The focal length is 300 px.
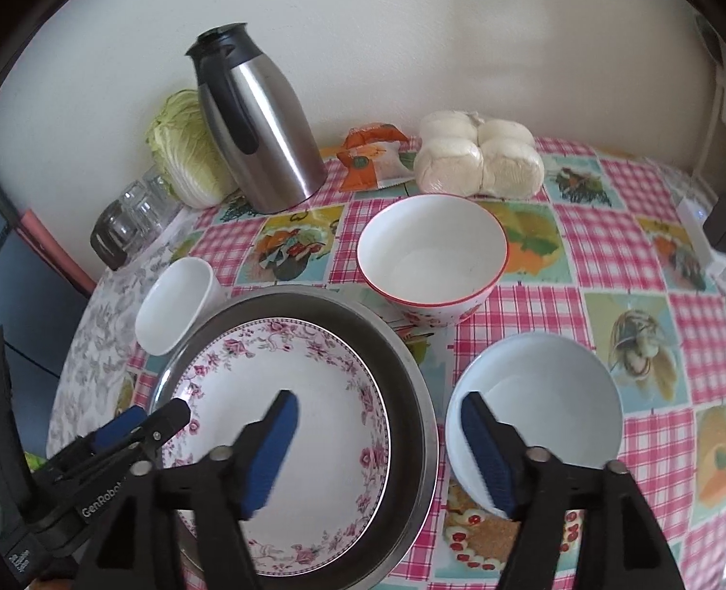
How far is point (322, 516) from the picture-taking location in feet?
0.479

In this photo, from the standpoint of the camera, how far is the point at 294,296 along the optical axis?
0.218 meters

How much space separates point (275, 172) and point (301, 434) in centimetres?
31.2

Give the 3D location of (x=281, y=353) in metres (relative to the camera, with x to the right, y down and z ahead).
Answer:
(-0.063, 0.044, 0.218)

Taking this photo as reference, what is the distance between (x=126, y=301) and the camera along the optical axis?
0.398 meters

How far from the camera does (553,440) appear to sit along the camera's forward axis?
5.72 inches

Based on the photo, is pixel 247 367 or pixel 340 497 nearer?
pixel 340 497

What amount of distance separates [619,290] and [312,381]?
0.294 meters

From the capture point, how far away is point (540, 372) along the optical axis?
0.538 feet

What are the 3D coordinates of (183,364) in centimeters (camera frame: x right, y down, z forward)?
(-15.3, 5.6, 21.2)

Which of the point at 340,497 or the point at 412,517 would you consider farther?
the point at 340,497

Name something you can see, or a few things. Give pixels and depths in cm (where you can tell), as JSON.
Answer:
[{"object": "steel thermos jug", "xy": [260, 122]}, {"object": "pink-flowered plate", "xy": [323, 376], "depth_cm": 20.2}, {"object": "pale blue bowl", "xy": [553, 390], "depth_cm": 15.8}, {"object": "square white bowl", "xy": [173, 305], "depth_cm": 30.0}, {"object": "napa cabbage", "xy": [188, 151], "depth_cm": 34.2}, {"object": "orange packet", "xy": [371, 156], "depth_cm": 33.6}]

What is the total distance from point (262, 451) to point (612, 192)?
0.457 meters

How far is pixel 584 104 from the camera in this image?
316mm

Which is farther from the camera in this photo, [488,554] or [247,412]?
[247,412]

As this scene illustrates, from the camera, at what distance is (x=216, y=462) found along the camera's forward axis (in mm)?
67

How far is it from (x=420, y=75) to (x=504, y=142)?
0.225m

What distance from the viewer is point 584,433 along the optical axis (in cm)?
13.2
